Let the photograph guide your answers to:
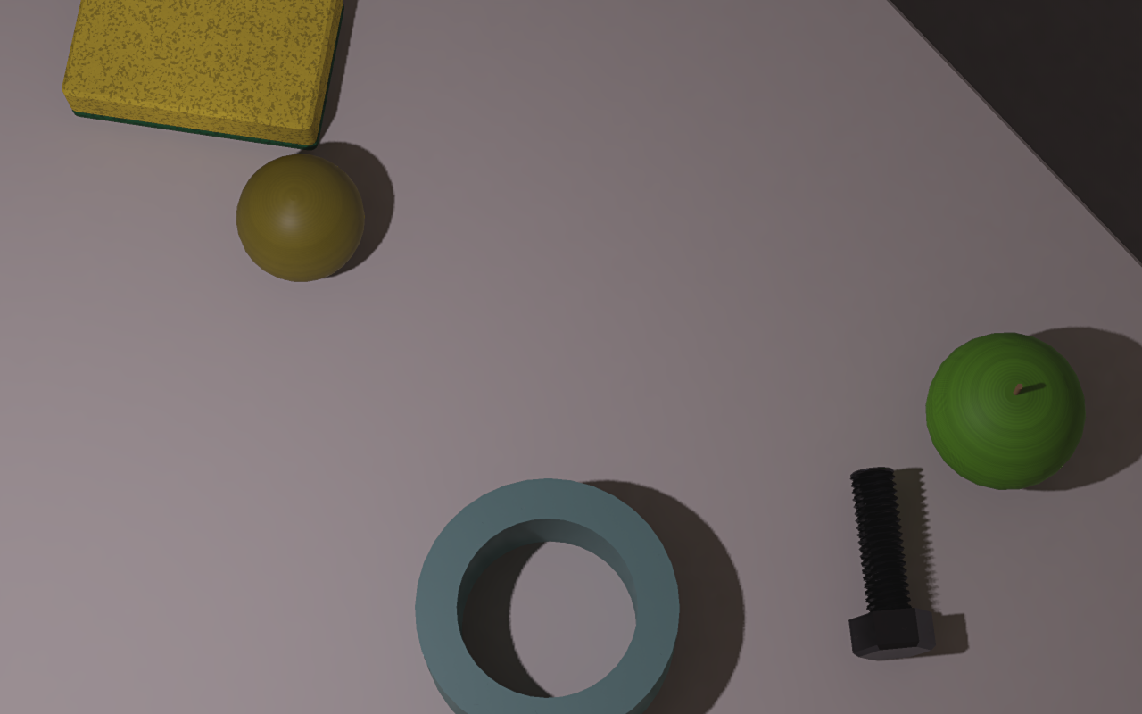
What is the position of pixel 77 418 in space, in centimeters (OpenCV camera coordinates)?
(-22.0, 2.7, 121.1)

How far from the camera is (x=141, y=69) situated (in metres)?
1.222

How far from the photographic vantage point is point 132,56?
122.4 cm

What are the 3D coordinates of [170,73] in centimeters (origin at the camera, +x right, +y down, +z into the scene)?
(-18.0, -12.7, 122.2)

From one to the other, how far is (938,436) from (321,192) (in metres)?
0.287

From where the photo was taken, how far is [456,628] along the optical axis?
3.725 feet

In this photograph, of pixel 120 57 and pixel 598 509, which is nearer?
pixel 598 509

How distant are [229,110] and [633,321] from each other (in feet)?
0.670

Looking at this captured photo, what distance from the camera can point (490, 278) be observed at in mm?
1226

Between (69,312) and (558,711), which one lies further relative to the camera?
(69,312)

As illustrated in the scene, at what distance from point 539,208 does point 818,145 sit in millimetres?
131

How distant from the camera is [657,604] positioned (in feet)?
3.731

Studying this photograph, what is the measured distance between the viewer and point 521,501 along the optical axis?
115.0 cm

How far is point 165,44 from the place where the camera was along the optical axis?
4.021 ft

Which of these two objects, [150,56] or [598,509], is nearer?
[598,509]

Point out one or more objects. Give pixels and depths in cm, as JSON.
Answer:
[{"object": "ball", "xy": [300, 218], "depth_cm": 117.7}]

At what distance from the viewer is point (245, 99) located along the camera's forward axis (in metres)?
1.218

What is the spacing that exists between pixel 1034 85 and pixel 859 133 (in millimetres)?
845
